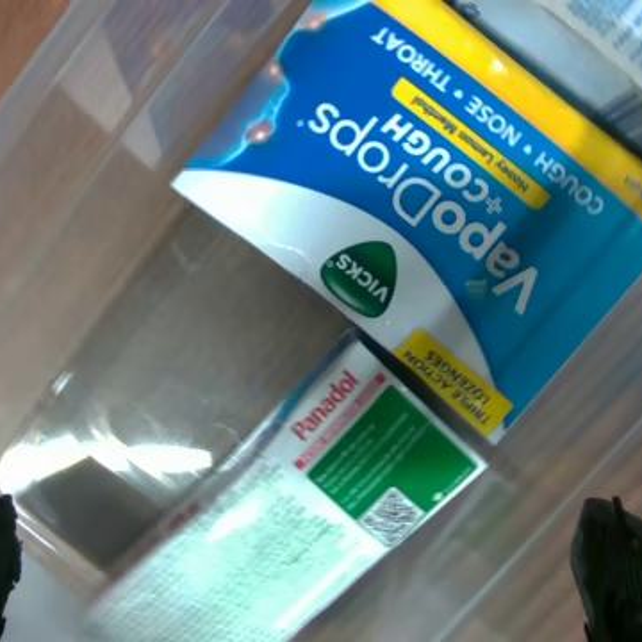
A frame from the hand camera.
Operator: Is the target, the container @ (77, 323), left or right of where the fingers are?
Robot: left
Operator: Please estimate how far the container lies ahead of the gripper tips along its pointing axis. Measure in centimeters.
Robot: 10.3
